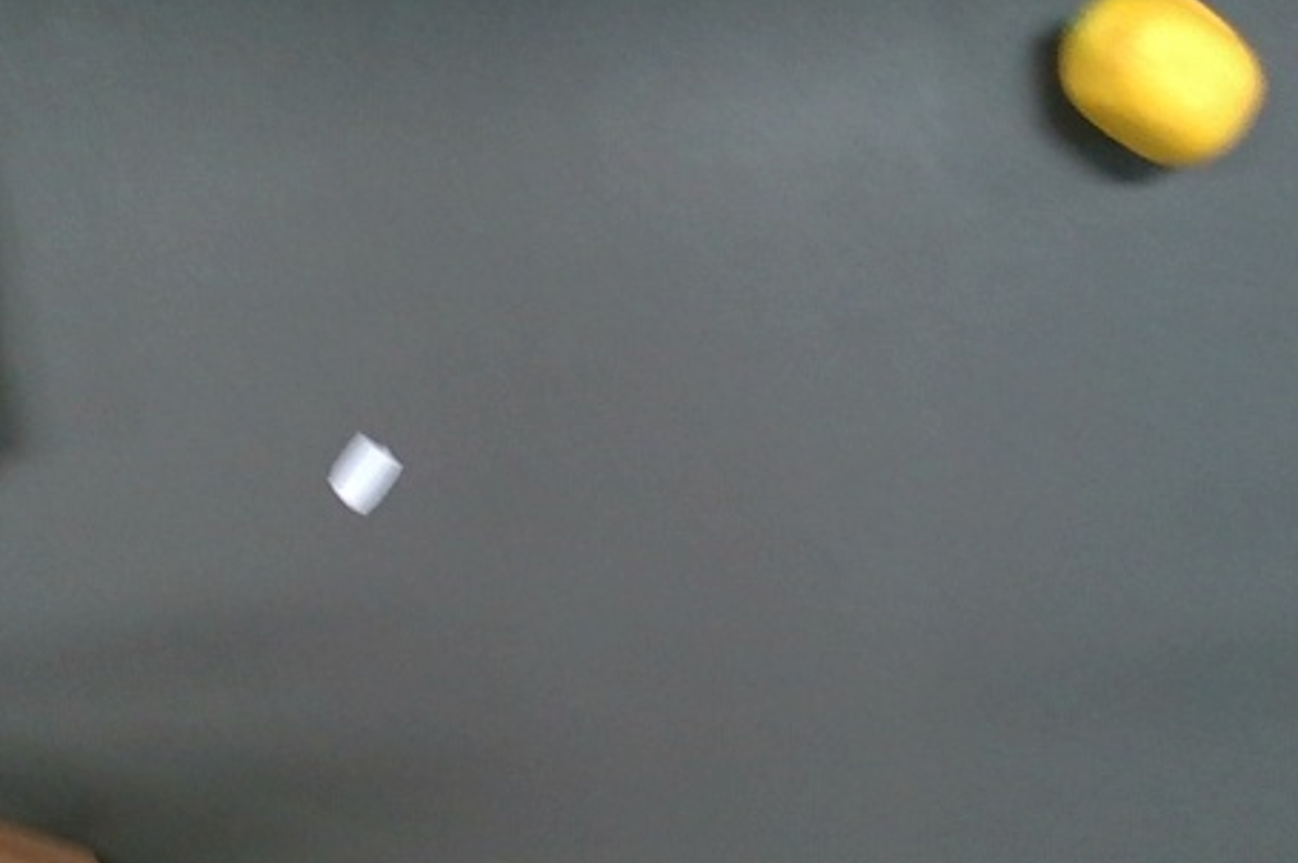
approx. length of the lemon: 3 inches
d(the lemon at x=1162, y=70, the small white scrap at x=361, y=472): 15 inches
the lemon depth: 17 inches
